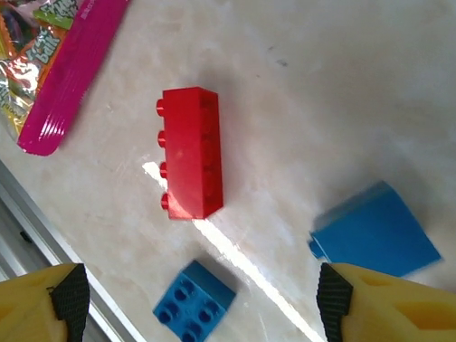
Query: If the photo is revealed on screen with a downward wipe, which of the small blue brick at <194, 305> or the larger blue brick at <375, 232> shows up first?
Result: The larger blue brick.
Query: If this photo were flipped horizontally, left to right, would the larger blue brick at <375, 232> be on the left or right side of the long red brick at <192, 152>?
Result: Left.
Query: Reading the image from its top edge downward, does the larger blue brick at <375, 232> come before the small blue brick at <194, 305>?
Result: Yes.
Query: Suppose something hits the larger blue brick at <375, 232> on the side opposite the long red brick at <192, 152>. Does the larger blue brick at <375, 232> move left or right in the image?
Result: Left.
